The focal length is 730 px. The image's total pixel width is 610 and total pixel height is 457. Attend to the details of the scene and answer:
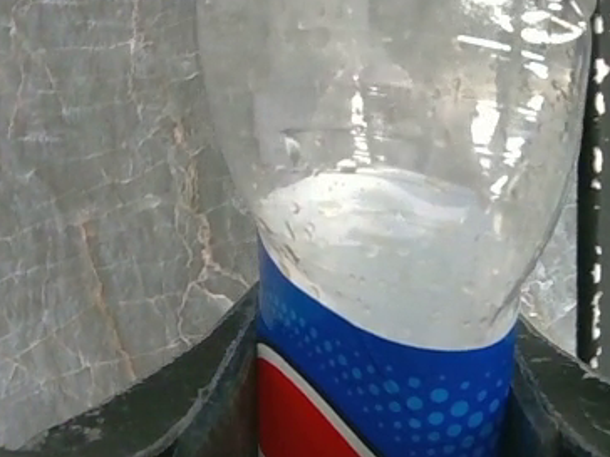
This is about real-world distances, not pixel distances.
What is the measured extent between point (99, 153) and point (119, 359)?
70mm

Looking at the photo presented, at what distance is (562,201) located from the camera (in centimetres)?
24.9

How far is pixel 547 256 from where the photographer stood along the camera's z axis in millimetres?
252

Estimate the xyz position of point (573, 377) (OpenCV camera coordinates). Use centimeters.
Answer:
(3.5, 1.9, 9.1)

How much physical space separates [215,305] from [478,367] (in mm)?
168

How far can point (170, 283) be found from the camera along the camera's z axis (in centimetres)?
25.4

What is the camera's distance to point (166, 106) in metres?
0.25

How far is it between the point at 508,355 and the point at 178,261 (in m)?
0.17

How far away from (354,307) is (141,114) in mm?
181

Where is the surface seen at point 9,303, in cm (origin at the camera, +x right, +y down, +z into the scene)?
(-9.7, 2.5, 25.4)

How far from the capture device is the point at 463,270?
85mm

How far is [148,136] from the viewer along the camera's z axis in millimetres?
254

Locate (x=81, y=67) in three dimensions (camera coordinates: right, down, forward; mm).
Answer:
(-75, -55, 255)

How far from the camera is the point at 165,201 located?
25.4 centimetres

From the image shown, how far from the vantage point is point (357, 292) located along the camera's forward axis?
3.53 inches

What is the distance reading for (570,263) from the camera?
0.25 metres

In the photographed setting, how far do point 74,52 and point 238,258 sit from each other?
0.295 ft
